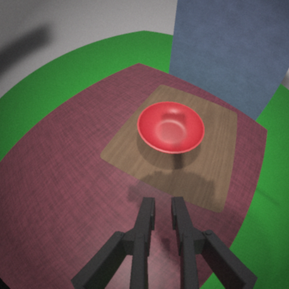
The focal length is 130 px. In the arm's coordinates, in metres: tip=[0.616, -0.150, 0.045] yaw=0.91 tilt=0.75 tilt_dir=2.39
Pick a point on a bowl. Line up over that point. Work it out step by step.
Bowl: at (170, 127)
Going straight down, the gripper lands at: (158, 211)
Error right in the image ≈ 0.027 m
Error up in the image ≈ 0.180 m
Image right, in the arm's axes = (cos(yaw), sin(yaw)) = (cos(0.91), sin(0.91)) = (0.614, 0.790)
Image up, in the arm's axes = (-sin(yaw), cos(yaw)) = (-0.790, 0.614)
Move = error right · image right + error up · image up = 0.027 · (0.614, 0.790) + 0.180 · (-0.790, 0.614) = (-0.126, 0.132) m
Goal = tip + move = (0.616, -0.150) + (-0.126, 0.132) = (0.490, -0.018) m
Length of the move = √((-0.126)² + 0.132²) = 0.182 m
Already lined up (within 0.02 m)? 0.182 ≥ 0.02, so no
